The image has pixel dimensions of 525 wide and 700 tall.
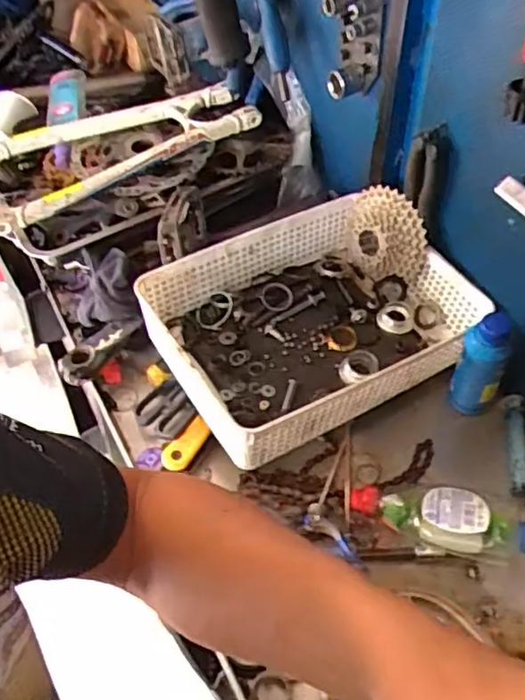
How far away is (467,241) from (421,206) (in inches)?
2.52

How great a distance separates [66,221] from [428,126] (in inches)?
17.94

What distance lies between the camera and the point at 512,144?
58.5 centimetres

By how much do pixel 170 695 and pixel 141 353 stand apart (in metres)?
0.803

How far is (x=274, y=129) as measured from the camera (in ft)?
2.959

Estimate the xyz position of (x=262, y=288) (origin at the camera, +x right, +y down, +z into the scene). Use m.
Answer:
(-0.001, -0.076, 0.795)

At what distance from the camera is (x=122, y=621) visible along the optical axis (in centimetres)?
127.4

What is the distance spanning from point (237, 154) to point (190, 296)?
242mm

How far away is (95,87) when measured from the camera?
3.579ft

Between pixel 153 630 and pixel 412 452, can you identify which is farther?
pixel 153 630

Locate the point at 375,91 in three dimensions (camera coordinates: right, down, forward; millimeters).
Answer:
(135, -308, 759)

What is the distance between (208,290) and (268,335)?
95 millimetres

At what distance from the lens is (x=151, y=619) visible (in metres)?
1.291

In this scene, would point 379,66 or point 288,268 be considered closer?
point 379,66

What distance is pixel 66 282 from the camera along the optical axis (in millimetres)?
883

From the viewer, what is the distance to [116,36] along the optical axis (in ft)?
3.730

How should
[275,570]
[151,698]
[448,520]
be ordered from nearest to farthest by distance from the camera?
[275,570]
[448,520]
[151,698]

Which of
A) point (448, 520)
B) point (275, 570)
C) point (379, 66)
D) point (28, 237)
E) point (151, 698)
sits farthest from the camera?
point (151, 698)

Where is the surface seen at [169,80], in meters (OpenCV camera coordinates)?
(-0.139, -0.402, 0.944)

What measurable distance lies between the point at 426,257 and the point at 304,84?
32.2 centimetres

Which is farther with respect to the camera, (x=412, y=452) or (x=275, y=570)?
(x=412, y=452)

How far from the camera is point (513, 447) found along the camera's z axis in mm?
711

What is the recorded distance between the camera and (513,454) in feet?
2.325
